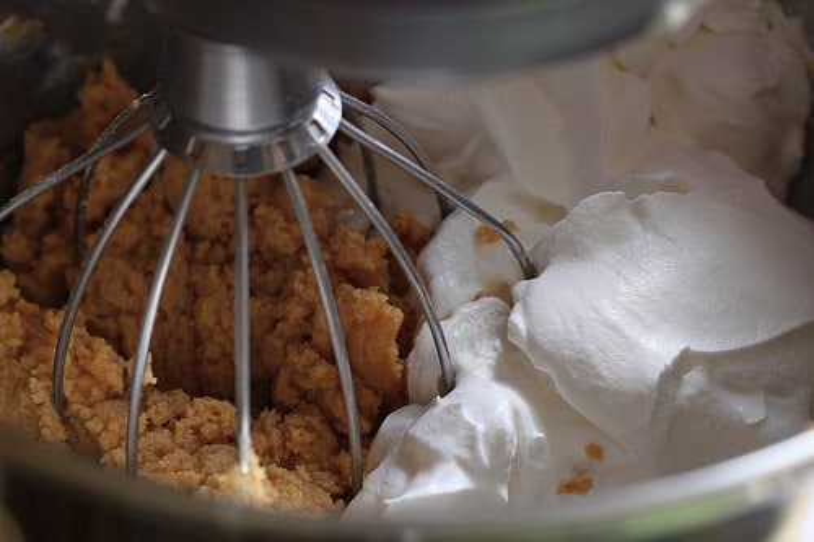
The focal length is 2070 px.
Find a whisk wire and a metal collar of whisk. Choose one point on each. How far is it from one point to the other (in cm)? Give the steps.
Whisk wire: at (332, 326), depth ≈ 49.1 cm
Metal collar of whisk: at (240, 108), depth ≈ 45.9 cm
Gap in the image plane ≈ 5.3 cm
Depth gap = 49.1 − 45.9 = 3.2 cm
Distance = √(gap in the image plane² + depth gap²) = √(5.3² + 3.2²) = 6.2 cm
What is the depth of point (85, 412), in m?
0.528
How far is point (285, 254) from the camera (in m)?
0.568
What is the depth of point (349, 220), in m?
0.579
